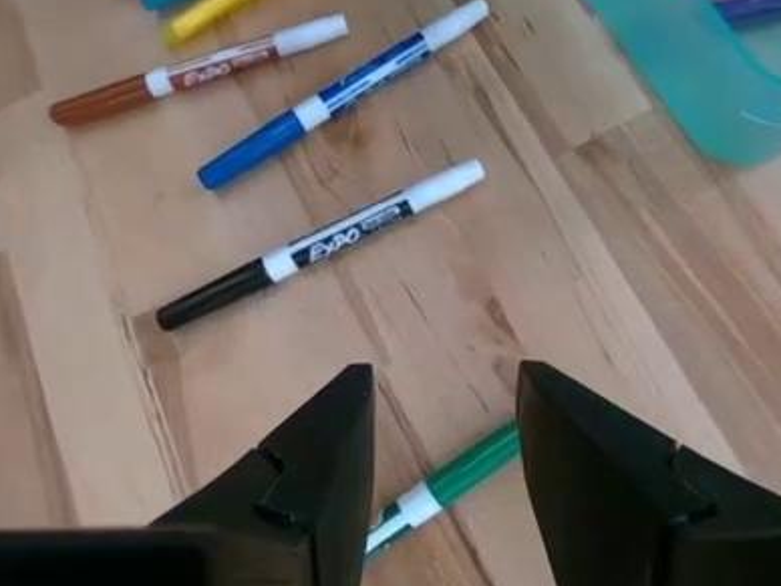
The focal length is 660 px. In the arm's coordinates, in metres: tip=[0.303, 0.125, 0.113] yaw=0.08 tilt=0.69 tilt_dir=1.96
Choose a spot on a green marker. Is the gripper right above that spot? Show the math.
Green marker: at (451, 482)
Where the gripper would land: (506, 432)
Gap right in the picture: about -0.017 m
Gap up in the picture: about -0.017 m
Picture right, in the arm's axes = (cos(yaw), sin(yaw)) = (cos(0.08), sin(0.08)) = (0.997, 0.080)
Picture up, in the arm's axes = (-sin(yaw), cos(yaw)) = (-0.080, 0.997)
Move = gap right * picture right + gap up * picture up = -0.017 * (0.997, 0.080) + (-0.017) * (-0.080, 0.997) = (-0.016, -0.018) m
Target = tip + move = (0.303, 0.125) + (-0.016, -0.018) = (0.287, 0.107) m
Length of the move = sqrt((-0.016)^2 + (-0.018)^2) = 0.024 m
Lined up (within 0.02 m)? 0.024 >= 0.02, so no
